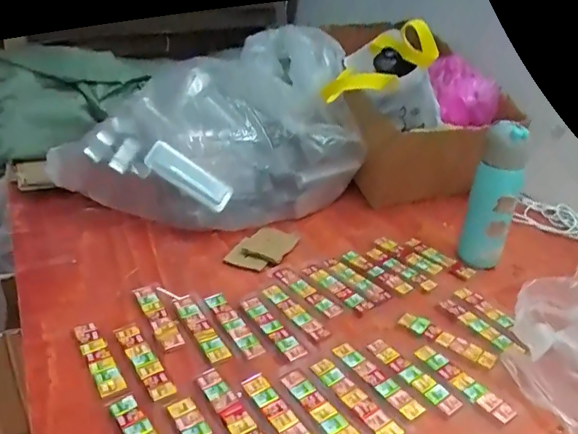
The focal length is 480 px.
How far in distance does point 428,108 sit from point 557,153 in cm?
32.9

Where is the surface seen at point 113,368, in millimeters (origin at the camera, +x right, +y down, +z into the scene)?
(-188, 162, 517)

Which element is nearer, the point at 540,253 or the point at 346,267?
the point at 346,267

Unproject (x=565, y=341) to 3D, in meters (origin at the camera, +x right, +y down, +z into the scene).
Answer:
(0.307, 0.139, 0.536)

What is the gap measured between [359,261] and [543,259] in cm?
31.0

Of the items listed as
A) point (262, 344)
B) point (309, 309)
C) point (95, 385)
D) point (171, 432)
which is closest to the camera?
point (171, 432)

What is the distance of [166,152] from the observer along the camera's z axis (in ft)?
2.344

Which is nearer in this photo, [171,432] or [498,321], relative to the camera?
[171,432]

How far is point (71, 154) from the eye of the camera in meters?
0.768

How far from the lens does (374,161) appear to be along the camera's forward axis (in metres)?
0.855

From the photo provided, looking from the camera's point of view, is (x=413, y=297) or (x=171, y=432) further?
(x=413, y=297)

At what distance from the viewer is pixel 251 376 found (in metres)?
0.520

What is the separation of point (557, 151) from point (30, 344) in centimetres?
94.2

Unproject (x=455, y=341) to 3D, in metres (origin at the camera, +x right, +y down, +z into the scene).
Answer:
(0.202, 0.151, 0.587)

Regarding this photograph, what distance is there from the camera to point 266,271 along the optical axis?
0.709 m

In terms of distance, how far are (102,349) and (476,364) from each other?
426mm

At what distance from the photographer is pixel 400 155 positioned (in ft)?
2.781

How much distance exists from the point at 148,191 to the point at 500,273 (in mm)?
581

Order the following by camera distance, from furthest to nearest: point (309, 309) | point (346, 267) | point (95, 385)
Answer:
point (346, 267), point (309, 309), point (95, 385)

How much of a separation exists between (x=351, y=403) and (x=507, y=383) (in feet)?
0.596

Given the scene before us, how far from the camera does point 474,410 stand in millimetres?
504

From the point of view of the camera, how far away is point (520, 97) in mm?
946

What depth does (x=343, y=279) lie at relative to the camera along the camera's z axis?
68.5 cm
